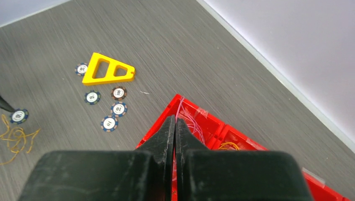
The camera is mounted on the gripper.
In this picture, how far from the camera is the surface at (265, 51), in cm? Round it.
53 cm
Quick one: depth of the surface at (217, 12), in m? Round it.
0.60 m
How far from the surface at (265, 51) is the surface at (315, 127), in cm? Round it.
25 cm
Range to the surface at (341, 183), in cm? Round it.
41 cm
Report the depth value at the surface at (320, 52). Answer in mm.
412 mm
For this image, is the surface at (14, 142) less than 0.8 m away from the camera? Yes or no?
yes
